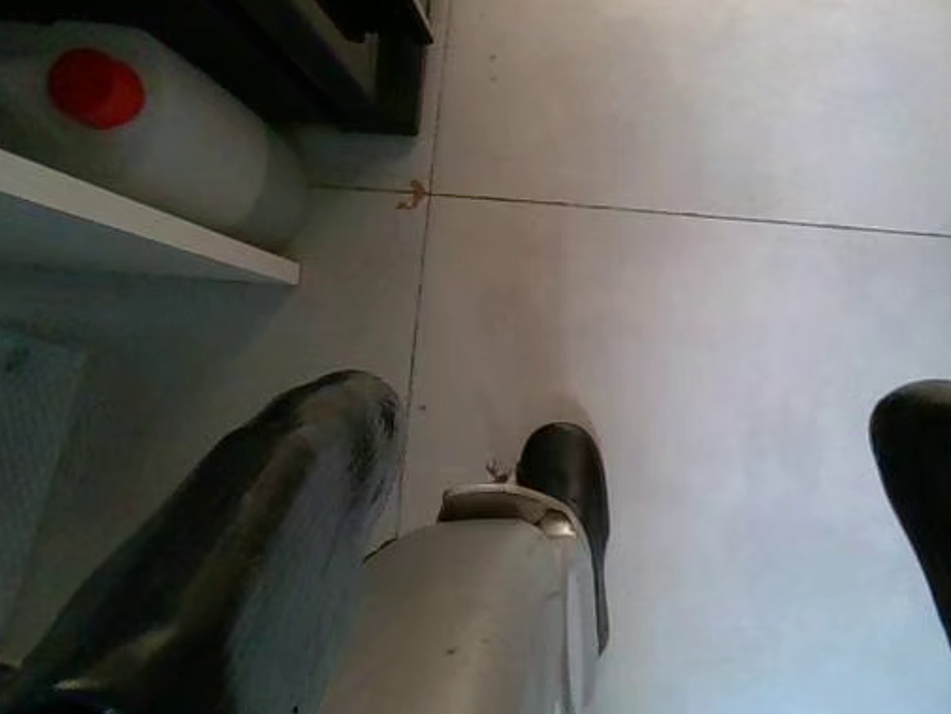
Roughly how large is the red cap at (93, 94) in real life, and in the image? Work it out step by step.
Real size ≈ 4.1 cm
Endpoints: (79, 123), (112, 57)
Size in pixels = √((112 - 79)² + (123 - 57)²) = 74 px
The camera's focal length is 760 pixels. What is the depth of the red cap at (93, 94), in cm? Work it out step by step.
Distance = focal length · real size / size in pixels = 760 · 4.1 / 74 = 42.1 cm
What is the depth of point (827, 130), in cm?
64.3
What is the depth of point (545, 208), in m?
0.65
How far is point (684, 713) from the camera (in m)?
0.64
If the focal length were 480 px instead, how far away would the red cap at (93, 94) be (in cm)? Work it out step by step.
Distance = focal length · real size / size in pixels = 480 · 4.1 / 74 = 26.6 cm
